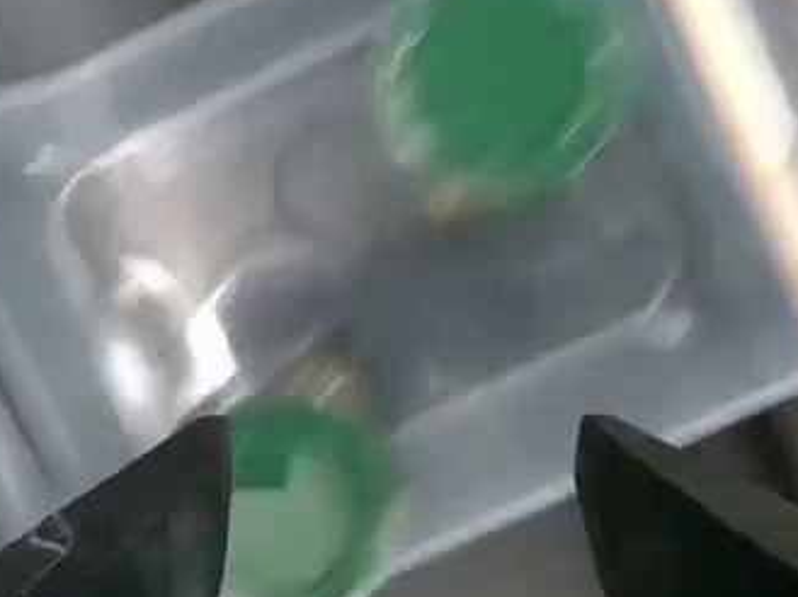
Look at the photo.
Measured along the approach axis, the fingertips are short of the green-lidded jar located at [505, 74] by 4.4 centimetres.
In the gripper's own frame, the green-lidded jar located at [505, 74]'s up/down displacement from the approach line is 4.8 centimetres up.
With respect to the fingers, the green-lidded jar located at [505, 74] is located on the right.
